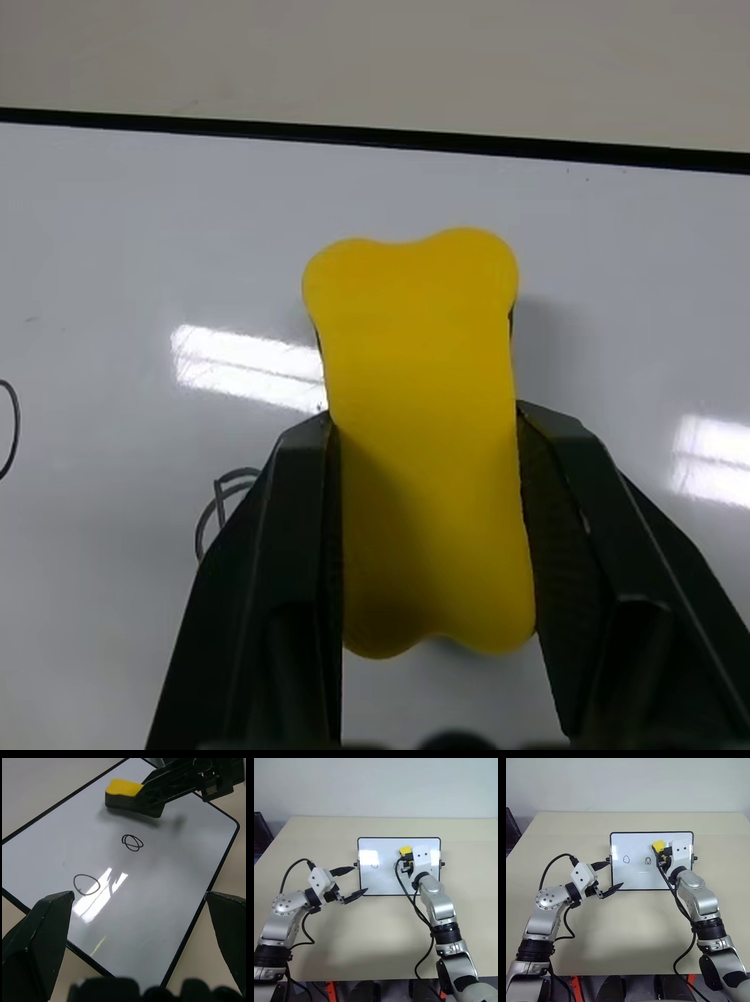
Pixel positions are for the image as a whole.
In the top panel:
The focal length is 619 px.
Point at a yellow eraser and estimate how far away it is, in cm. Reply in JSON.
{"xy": [419, 469], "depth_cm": 9.1}
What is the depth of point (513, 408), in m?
0.092
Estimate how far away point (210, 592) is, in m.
0.064
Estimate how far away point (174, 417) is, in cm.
13.9
